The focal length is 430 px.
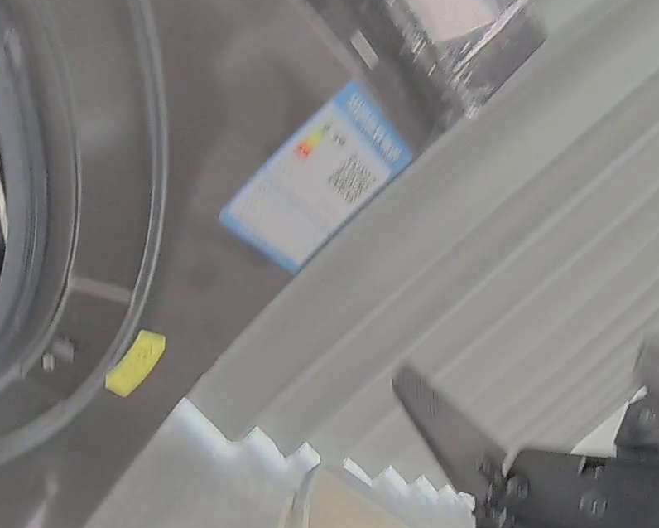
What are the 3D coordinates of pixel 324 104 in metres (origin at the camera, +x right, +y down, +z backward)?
(-0.005, -0.090, -0.245)

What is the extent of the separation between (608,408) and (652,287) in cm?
86.7

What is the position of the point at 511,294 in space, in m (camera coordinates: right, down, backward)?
(0.461, 0.070, -1.033)

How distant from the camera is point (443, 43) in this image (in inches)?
9.15

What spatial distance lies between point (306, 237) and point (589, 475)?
0.215 m

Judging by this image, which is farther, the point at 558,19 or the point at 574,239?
the point at 574,239

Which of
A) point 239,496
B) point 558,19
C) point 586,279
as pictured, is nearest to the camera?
point 558,19

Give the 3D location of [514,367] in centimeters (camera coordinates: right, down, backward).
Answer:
(57.5, 31.7, -123.3)

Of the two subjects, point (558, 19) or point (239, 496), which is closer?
point (558, 19)

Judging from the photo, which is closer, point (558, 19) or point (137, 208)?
point (137, 208)

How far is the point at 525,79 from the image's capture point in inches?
29.42

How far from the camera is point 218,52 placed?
8.51 inches

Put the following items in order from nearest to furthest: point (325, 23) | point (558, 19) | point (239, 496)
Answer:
1. point (325, 23)
2. point (558, 19)
3. point (239, 496)

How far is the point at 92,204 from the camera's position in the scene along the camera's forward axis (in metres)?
0.243

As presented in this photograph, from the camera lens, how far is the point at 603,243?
103.3 centimetres

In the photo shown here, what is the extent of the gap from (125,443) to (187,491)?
583mm

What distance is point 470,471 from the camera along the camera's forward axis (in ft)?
0.516

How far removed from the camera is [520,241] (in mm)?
942

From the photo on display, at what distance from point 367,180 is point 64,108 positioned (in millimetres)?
179

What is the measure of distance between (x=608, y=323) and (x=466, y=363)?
1.983 feet

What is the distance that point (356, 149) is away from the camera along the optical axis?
0.867 feet

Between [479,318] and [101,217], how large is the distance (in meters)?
0.970

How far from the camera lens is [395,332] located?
0.984 meters
